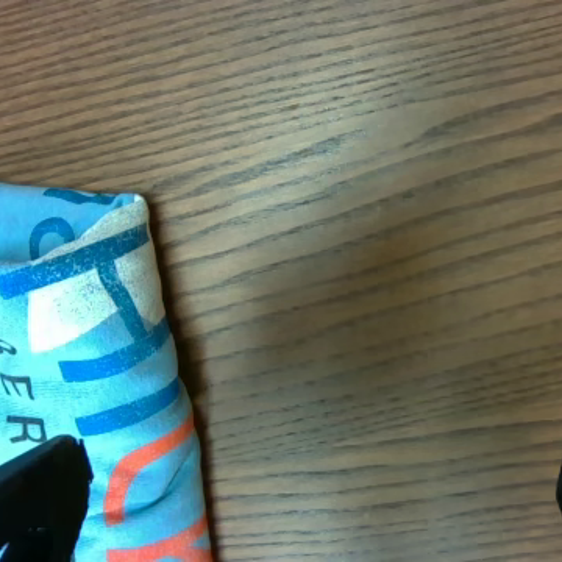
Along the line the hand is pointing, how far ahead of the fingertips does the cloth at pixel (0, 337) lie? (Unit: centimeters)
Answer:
6.7 cm
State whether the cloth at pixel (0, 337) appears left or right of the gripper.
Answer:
left
